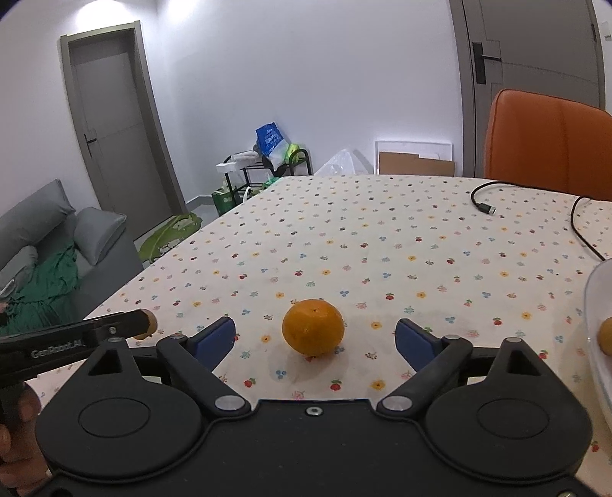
1. is pixel [239, 388] nearer to camera compared to pixel [500, 213]
Write 1 for yes and 0 for no.
1
2. From where this photo was taken, how far away is pixel [224, 132]? Use a full sentence.
Pixel [224, 132] appears at a camera distance of 208.0 cm.
3. How far would I have to move to get from pixel [224, 132] to pixel [419, 23] in a straight line? Use a full sentence.
A straight line from pixel [224, 132] to pixel [419, 23] would be 164.5 cm long.
4. So how far away from us is pixel [118, 123] in this picture? Use a full sentence.
From the viewpoint of this photo, pixel [118, 123] is 189.1 cm away.
5. Compute the norm of the vector from pixel [239, 388] to pixel [151, 98]. Use a full sentence.
Pixel [239, 388] and pixel [151, 98] sit about 274.4 cm from each other.
